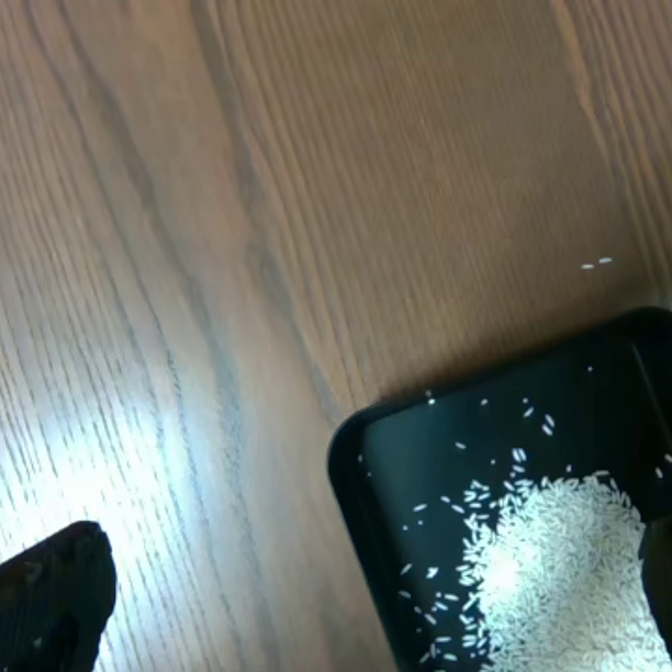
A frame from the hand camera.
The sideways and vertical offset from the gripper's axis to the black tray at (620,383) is 13.2 centimeters right and 9.1 centimeters down.
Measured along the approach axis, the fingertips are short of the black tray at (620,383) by 20.7 centimeters.
